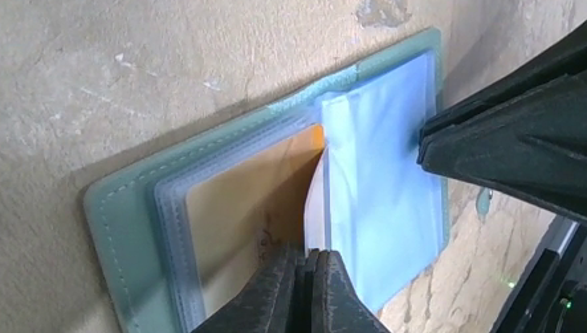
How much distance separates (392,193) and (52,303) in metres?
0.13

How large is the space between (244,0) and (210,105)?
30 millimetres

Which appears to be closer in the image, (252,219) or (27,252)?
(27,252)

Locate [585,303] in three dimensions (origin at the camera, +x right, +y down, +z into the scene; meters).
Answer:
(0.220, 0.103, 0.415)

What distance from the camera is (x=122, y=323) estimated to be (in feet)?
0.48

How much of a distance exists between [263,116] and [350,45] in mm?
50

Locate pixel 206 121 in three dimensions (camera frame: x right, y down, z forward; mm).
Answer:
(-23, -12, 157)

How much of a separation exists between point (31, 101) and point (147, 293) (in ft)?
0.18

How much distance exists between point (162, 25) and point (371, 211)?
0.10 meters

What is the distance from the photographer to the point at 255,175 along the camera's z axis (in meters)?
0.16

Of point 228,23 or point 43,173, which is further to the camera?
point 228,23

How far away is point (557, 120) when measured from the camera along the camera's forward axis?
0.635ft

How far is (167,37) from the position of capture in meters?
0.14

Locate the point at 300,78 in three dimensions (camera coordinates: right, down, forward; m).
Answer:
(0.002, -0.028, 0.180)

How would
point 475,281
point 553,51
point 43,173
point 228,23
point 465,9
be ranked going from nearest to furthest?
point 43,173 < point 228,23 < point 553,51 < point 465,9 < point 475,281

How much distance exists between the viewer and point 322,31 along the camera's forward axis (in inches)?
7.19

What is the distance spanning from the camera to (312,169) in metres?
0.18

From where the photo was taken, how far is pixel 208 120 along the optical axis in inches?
6.23

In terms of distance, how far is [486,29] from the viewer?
10.57 inches

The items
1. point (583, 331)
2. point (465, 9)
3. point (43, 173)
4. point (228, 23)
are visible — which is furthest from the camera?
point (583, 331)

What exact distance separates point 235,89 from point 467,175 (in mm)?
100

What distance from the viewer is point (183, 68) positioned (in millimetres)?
147

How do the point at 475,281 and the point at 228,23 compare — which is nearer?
the point at 228,23
